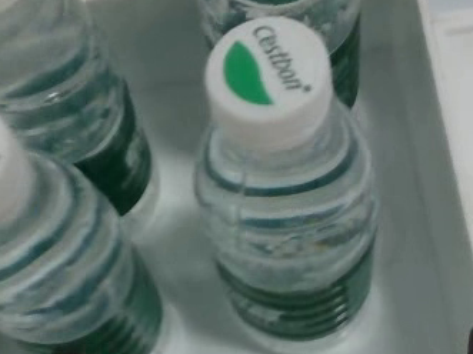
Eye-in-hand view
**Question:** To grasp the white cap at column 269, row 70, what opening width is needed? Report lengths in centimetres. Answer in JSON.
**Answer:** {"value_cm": 3.2}

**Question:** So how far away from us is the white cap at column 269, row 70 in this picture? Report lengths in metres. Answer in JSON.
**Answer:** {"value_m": 0.223}

